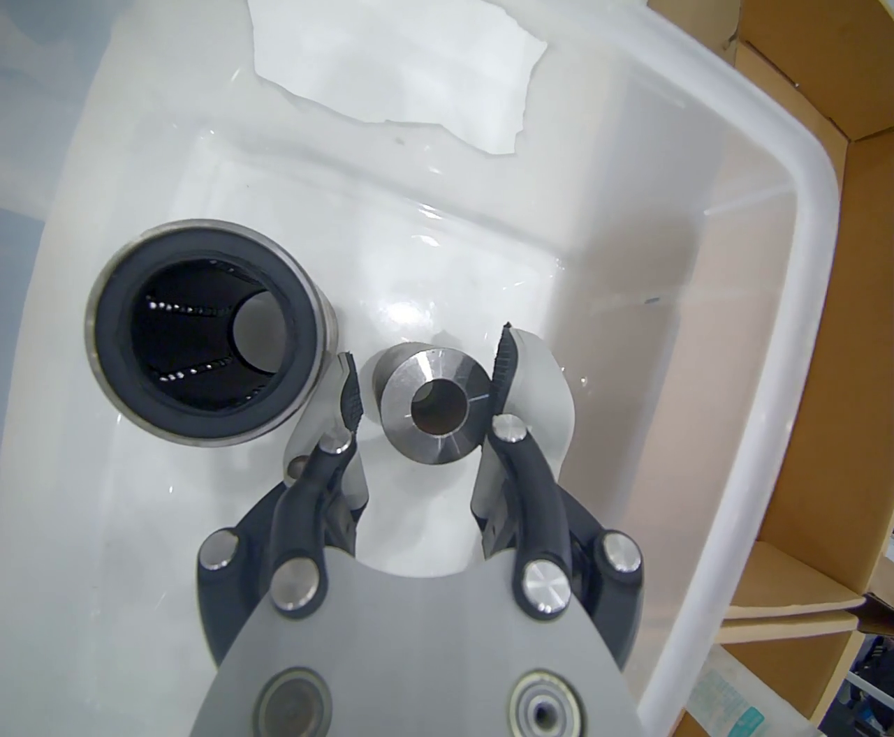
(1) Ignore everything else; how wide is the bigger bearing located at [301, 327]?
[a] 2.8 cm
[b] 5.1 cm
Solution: b
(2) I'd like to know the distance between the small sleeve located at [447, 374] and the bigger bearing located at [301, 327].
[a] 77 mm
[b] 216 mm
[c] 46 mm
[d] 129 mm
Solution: c
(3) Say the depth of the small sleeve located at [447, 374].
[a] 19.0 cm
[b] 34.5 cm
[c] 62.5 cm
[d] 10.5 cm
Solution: d
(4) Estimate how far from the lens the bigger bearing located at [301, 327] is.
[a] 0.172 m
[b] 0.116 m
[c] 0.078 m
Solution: c
